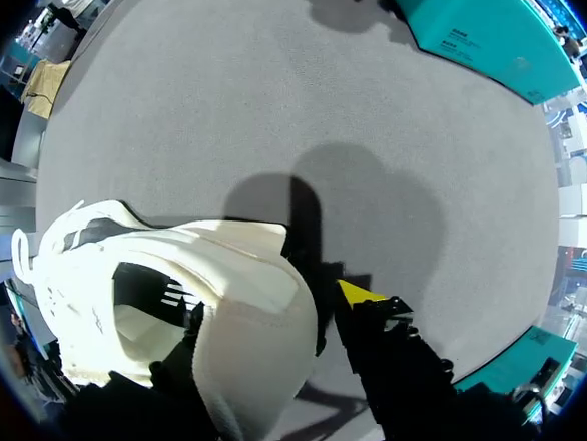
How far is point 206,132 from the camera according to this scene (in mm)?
149

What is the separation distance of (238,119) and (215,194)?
0.061 meters

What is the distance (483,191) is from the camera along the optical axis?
147 millimetres

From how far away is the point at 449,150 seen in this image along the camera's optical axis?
0.481 feet

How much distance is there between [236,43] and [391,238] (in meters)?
0.223

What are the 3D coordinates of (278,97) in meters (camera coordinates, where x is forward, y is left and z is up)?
(0.147, 0.012, 0.096)

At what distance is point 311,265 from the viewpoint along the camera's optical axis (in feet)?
0.498

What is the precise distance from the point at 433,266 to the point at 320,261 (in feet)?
0.328

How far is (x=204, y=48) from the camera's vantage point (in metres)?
0.145

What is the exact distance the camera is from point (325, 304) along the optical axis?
0.500 ft

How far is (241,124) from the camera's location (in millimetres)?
148

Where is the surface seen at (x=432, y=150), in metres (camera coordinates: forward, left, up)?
(0.147, -0.119, 0.058)

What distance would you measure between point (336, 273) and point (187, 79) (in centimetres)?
21.2

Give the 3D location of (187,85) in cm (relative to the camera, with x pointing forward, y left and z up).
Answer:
(14.7, 9.8, 12.0)

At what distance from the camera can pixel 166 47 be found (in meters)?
0.145

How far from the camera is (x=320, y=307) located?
153 millimetres

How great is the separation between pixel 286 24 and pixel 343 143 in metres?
0.143

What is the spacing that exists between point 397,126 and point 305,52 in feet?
0.343
